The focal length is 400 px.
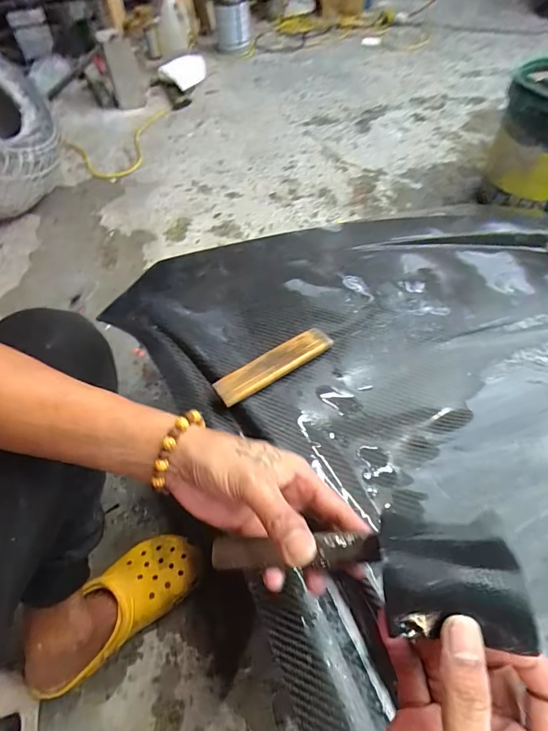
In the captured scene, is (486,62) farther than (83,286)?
Yes

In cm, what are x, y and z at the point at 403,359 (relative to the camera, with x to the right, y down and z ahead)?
(15.7, -0.7, 48.7)

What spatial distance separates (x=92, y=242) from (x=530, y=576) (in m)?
1.226

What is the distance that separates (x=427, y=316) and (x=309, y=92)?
1.654 metres

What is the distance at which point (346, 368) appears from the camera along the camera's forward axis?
489 mm

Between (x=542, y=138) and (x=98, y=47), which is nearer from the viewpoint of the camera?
(x=542, y=138)

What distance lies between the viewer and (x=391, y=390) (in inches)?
18.29

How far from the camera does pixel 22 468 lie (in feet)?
1.209

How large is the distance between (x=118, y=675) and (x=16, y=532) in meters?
0.378

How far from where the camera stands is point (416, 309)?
0.536 meters

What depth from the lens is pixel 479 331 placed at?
0.502 meters

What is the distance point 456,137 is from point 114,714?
70.87 inches

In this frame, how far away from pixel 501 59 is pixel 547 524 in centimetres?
243.7

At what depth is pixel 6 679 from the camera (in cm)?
50.1

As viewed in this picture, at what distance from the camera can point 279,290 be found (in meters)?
0.572

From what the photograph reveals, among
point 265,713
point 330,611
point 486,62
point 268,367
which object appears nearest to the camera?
point 330,611

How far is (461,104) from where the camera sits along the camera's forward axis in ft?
5.303

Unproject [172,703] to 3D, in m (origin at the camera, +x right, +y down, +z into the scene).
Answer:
(-0.138, 0.461, 0.552)

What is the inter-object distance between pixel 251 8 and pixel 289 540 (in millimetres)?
2731

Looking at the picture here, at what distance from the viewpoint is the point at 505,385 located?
0.452 meters

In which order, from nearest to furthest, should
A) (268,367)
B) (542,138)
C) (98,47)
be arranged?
1. (268,367)
2. (542,138)
3. (98,47)

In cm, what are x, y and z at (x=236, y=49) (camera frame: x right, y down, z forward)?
(-20.2, -170.7, 218.8)

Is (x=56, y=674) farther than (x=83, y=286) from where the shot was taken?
No
